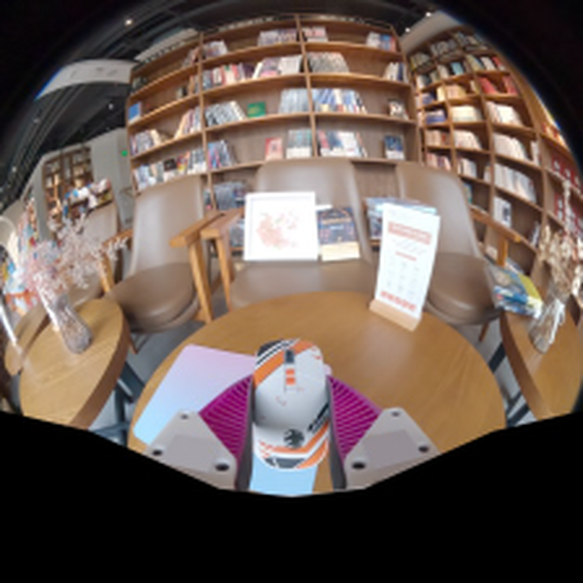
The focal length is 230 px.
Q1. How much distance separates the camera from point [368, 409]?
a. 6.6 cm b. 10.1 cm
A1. b

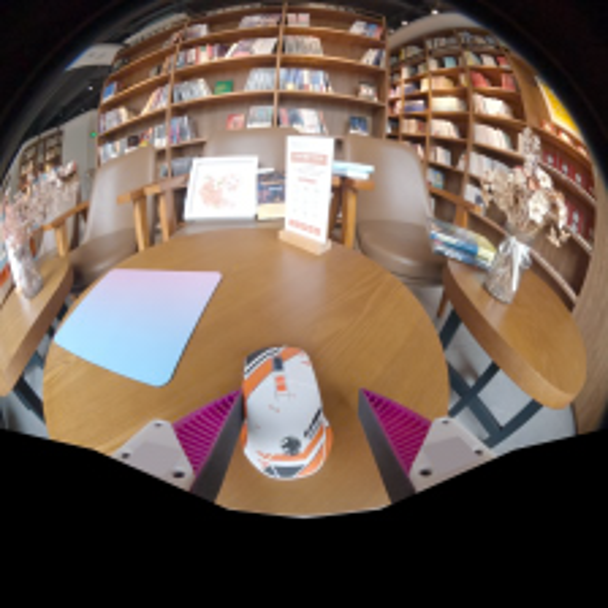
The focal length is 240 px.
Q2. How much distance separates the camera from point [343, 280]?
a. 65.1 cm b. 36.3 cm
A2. b

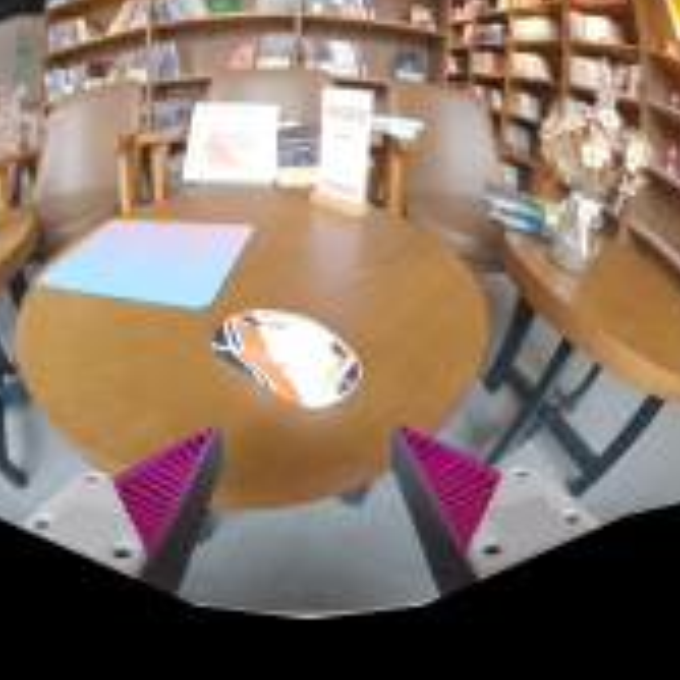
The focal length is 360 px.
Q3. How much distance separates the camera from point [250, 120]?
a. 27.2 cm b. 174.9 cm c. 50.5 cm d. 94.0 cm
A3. d

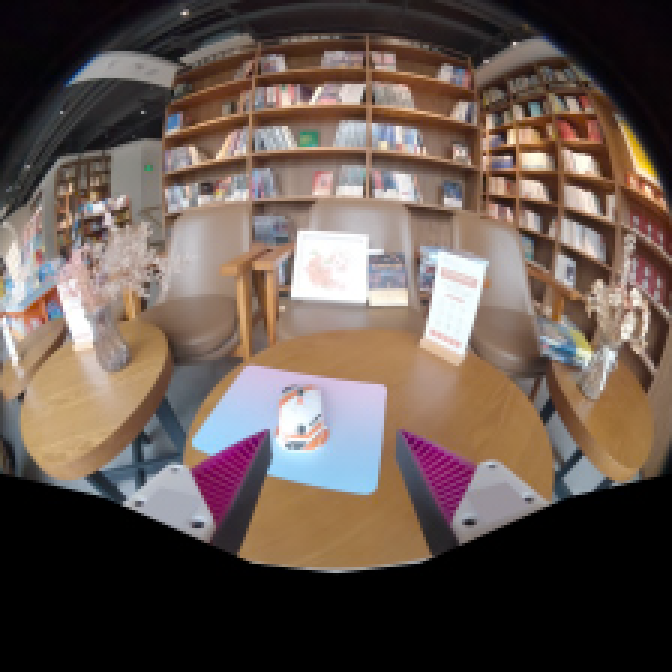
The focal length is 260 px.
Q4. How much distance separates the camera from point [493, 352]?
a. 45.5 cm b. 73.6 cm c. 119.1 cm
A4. b

